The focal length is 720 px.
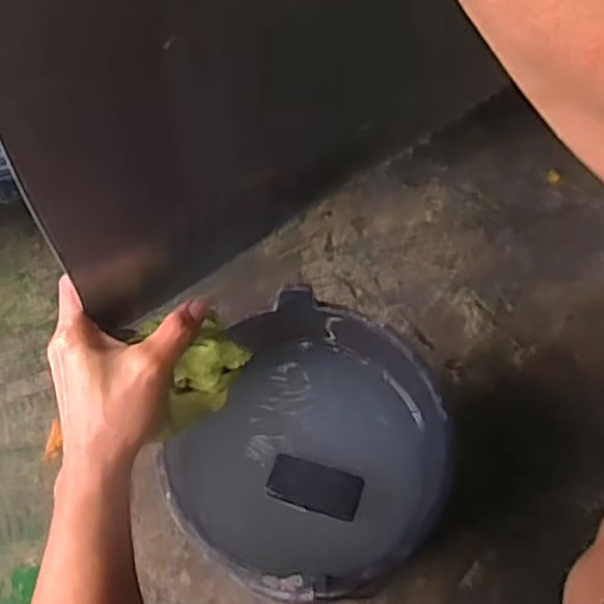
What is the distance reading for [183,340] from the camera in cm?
48.3

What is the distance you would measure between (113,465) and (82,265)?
0.422 ft

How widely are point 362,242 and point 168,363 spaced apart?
2.507 ft

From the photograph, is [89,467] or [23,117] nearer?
[23,117]

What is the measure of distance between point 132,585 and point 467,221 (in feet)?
2.953

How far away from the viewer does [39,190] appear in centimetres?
38.3

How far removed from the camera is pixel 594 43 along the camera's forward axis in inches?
7.98

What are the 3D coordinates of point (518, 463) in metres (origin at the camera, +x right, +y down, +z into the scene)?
(0.300, 0.223, 1.015)

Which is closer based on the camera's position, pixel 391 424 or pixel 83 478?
pixel 83 478

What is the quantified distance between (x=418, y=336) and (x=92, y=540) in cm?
74.1

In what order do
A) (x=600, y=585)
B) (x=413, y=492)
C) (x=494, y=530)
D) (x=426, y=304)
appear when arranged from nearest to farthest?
(x=600, y=585) → (x=413, y=492) → (x=494, y=530) → (x=426, y=304)

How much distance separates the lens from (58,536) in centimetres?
44.8

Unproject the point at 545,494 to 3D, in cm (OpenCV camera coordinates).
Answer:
(32.8, 25.9, 99.2)

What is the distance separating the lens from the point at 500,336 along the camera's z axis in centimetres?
111.9

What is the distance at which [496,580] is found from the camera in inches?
37.22

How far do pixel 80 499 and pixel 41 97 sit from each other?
0.246m

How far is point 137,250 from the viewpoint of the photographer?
1.547 feet

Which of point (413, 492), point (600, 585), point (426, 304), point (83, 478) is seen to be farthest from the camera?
point (426, 304)

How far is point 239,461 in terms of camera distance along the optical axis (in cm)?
81.7

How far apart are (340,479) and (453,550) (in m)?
0.261

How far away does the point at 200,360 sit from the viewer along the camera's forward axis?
1.609 ft

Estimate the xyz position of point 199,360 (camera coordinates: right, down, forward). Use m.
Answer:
(-0.070, 0.040, 0.490)

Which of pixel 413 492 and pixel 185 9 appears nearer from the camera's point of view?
pixel 185 9
